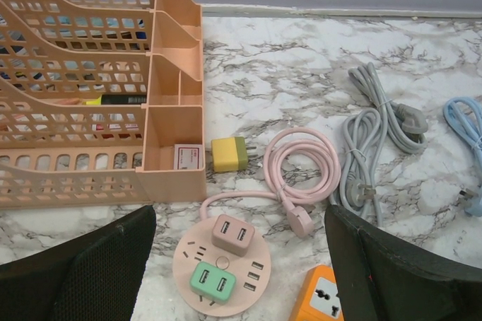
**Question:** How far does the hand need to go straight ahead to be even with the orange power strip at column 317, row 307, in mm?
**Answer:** The approach-axis offset between the TCP and the orange power strip at column 317, row 307 is 16 mm.

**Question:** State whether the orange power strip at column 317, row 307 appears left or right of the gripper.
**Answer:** To line up with the orange power strip at column 317, row 307, the gripper must shift right.

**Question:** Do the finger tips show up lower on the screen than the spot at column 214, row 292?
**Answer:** No.

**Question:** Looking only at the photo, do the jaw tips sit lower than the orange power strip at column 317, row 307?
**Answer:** No.

